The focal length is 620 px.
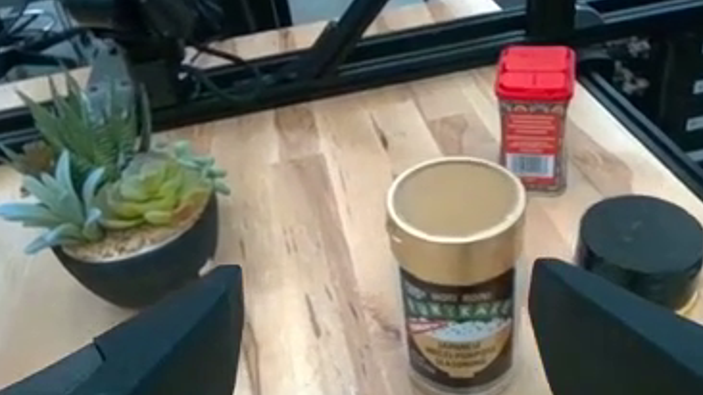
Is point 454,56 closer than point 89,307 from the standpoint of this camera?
No

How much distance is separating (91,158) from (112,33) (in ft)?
0.64

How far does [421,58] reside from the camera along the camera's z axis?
22.93 inches

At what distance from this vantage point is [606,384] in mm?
84

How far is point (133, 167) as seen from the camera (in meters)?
0.37

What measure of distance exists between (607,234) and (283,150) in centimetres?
32.4

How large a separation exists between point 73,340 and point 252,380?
0.12 meters

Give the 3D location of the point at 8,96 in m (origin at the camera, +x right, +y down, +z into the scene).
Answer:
(-0.375, -0.110, 0.665)

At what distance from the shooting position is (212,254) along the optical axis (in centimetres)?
38.9

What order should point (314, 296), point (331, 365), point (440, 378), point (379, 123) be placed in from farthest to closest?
point (379, 123) → point (314, 296) → point (331, 365) → point (440, 378)

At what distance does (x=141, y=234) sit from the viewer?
0.34 metres

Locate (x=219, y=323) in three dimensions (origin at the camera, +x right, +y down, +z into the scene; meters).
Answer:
(-0.019, 0.018, 0.087)

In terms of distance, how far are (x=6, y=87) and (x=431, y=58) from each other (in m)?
0.48

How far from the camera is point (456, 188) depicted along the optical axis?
0.28 metres

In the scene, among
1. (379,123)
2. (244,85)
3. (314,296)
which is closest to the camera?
(314,296)

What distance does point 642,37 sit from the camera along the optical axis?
57.1cm

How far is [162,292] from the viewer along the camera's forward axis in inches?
14.52

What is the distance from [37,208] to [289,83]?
28.4 centimetres

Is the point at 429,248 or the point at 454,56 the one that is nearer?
the point at 429,248

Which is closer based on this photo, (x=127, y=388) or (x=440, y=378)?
(x=127, y=388)

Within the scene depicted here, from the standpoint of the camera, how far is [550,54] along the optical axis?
1.346 ft

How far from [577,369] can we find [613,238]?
0.16 metres

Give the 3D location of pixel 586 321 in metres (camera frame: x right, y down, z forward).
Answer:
(0.033, 0.017, 0.088)
